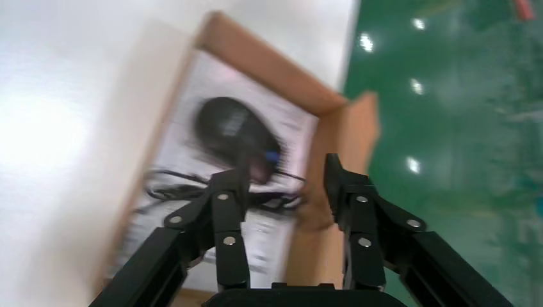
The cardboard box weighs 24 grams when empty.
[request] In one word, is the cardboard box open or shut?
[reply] Open
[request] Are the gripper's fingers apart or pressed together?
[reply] Apart, so it's open
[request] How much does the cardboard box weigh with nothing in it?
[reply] 24 grams
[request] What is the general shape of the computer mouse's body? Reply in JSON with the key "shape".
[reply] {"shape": "oval"}
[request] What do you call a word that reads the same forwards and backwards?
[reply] A word that reads the same in both directions is called a palindrome.
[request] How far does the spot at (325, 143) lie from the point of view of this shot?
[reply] approx. 13.6 in
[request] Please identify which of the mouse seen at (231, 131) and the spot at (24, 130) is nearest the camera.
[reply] the spot at (24, 130)
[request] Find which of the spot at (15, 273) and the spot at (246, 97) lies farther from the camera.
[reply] the spot at (246, 97)
